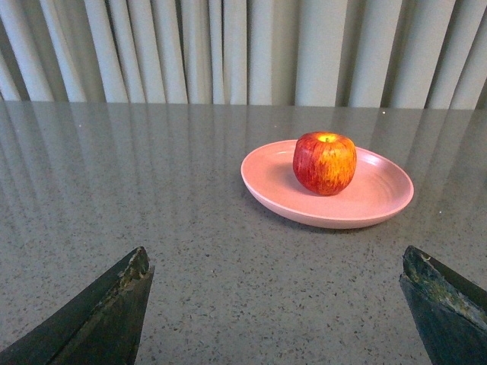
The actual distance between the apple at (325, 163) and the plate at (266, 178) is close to 0.085 m.
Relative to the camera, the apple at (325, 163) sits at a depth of 0.318 m.
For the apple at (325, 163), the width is 0.069 m.
